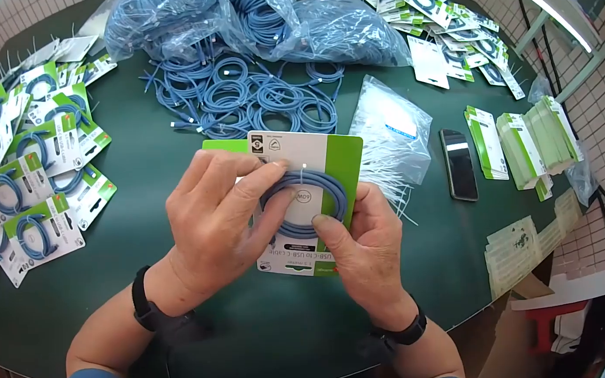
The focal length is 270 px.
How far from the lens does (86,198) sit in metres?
0.348

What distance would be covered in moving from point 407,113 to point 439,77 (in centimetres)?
22.6

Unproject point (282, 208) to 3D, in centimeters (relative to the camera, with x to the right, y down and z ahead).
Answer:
(-1.7, 1.7, 23.6)

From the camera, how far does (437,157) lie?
503 millimetres

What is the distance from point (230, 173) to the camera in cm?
19.8

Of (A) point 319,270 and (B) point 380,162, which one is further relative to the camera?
(B) point 380,162

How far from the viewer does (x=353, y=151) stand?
227 millimetres

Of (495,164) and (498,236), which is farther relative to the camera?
(495,164)

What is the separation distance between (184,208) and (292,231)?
10.9 centimetres

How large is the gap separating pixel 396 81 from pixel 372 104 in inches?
6.04

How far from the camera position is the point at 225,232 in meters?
0.184

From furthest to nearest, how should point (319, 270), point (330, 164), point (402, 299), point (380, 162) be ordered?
point (380, 162)
point (319, 270)
point (402, 299)
point (330, 164)

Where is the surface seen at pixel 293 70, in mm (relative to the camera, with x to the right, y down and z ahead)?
(-17, -264, 557)

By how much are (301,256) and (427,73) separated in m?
0.569

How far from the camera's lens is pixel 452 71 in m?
0.622

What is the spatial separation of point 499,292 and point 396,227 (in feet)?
1.326

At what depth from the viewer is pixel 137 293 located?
22.5 centimetres

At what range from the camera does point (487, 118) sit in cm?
58.1

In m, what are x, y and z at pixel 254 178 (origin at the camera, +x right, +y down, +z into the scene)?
(-0.036, -0.008, 0.200)

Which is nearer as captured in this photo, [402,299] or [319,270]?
[402,299]

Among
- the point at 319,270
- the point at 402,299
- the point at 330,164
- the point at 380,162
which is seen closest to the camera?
the point at 330,164

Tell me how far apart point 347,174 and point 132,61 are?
589mm

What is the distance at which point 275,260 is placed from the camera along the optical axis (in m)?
0.306
